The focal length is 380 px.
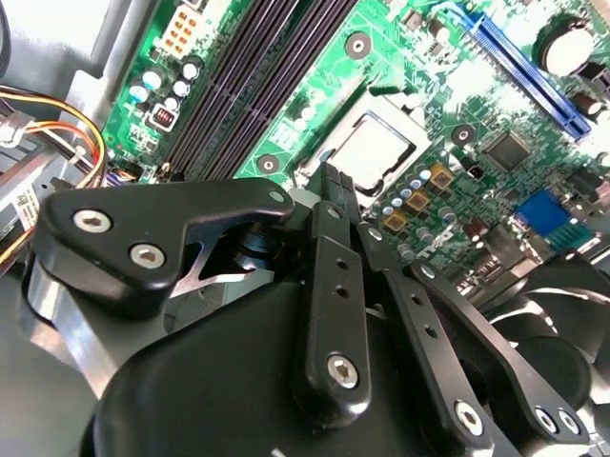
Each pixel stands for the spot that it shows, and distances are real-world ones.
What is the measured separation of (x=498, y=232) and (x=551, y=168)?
47 mm

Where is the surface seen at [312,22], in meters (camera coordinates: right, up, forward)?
(0.004, 0.089, 0.162)

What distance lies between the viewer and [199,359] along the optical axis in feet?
0.202

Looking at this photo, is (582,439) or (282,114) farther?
(282,114)

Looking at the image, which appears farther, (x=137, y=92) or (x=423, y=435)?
(x=137, y=92)

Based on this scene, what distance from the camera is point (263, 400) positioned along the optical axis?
6.1cm

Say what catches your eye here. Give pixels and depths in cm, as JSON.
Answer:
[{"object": "black fan", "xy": [562, 295], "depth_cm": 18.5}, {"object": "cpu", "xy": [370, 150], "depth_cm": 19.9}]

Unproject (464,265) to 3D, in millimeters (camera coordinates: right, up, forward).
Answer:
(111, -26, 259)

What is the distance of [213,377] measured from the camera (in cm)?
6.0

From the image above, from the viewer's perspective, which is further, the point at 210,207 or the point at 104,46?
the point at 104,46

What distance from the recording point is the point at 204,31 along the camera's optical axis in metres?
0.167

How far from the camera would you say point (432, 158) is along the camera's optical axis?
21.0 cm

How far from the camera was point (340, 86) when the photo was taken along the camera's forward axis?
0.184 m

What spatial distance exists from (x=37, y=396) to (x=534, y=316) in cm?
27.7

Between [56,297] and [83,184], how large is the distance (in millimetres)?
118

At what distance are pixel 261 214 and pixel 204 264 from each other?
0.021 m

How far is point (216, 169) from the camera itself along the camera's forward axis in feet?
0.666

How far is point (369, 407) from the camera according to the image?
0.226 feet
